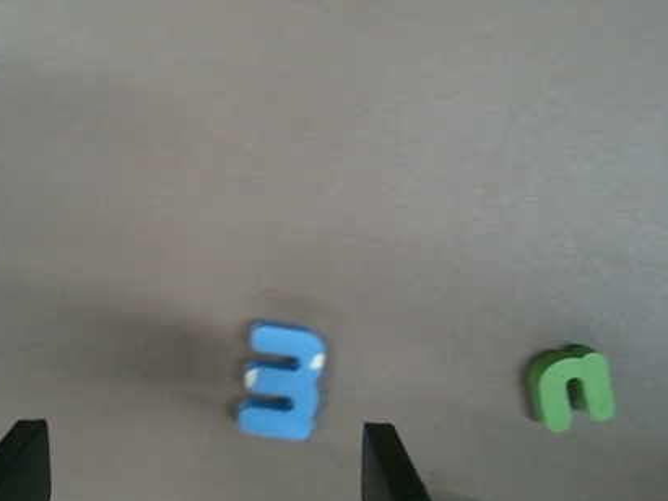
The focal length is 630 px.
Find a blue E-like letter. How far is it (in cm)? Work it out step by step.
Location: (283, 383)
Edge pixels: (273, 438), (291, 325)
Apparent span = √((291 - 273)² + (438 - 325)²) = 114 px
Actual span ≈ 3.8 cm
Depth = focal length × actual span / apparent span = 630 × 3.8 / 114 = 21.0 cm
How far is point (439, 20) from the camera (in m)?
0.194
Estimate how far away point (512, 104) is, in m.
0.198
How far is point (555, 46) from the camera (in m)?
0.196
